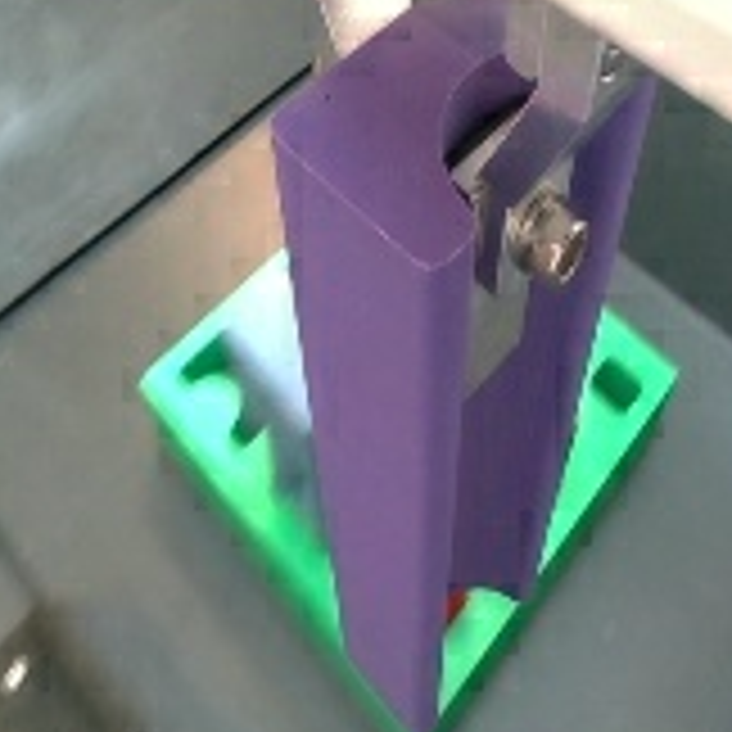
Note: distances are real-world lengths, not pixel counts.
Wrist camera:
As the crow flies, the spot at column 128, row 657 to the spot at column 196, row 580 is 4.9cm.
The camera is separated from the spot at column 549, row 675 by 38.5cm.
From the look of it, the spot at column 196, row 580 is 41.8cm from the camera.
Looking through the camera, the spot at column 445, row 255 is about 9.7cm away.
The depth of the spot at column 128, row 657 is 39.7cm.
